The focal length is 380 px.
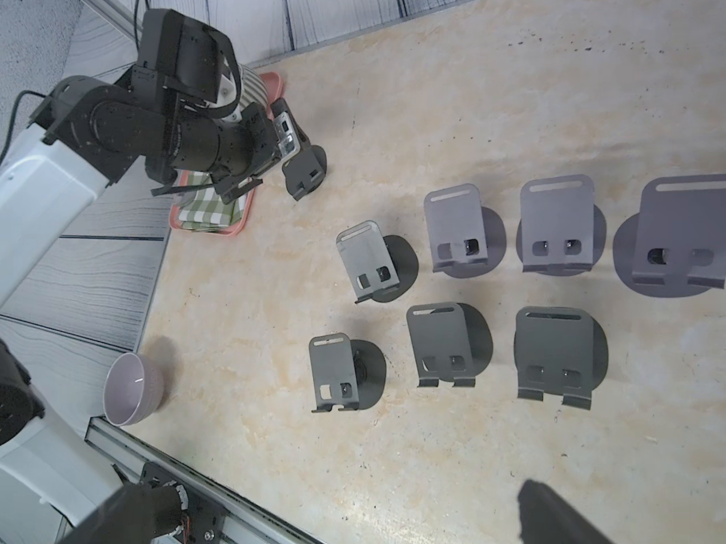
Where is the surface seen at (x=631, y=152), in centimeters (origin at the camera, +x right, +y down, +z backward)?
(27.2, -11.4, -41.5)

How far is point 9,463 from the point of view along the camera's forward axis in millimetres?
341

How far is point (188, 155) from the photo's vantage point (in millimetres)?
361

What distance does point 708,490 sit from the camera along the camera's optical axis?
0.332 meters

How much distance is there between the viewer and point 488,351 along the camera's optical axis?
0.432m

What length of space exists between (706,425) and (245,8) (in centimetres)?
82.1

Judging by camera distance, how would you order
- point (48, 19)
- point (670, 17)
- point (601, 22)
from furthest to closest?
point (48, 19), point (601, 22), point (670, 17)

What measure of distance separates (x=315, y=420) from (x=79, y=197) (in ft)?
1.200

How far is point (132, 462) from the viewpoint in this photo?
639 millimetres

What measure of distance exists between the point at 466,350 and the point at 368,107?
14.94 inches

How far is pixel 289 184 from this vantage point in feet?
2.023

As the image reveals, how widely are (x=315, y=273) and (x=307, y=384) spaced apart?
0.486 feet

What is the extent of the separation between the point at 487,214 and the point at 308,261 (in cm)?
26.1

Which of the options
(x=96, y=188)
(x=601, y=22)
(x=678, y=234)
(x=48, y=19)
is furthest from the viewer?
(x=48, y=19)

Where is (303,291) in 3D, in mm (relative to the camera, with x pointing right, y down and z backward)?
(-91, 28, -570)

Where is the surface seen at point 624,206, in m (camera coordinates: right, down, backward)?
(0.260, -0.061, -0.406)

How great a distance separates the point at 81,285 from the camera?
0.717 m

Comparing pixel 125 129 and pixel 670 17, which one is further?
pixel 670 17

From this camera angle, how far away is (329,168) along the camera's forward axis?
601 mm

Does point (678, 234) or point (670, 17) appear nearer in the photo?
point (678, 234)

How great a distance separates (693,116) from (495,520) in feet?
1.368

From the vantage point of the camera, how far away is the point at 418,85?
0.556 m

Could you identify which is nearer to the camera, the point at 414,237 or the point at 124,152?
the point at 124,152
